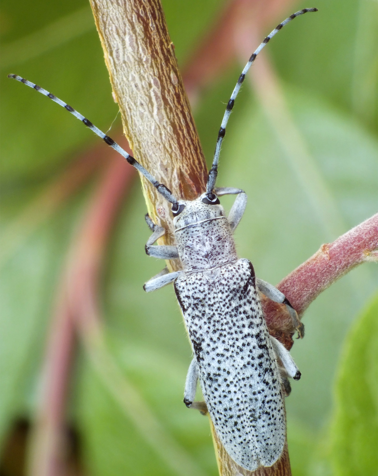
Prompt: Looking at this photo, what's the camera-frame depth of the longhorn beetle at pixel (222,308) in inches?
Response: 1.7

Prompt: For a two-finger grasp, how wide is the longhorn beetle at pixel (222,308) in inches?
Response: 0.2

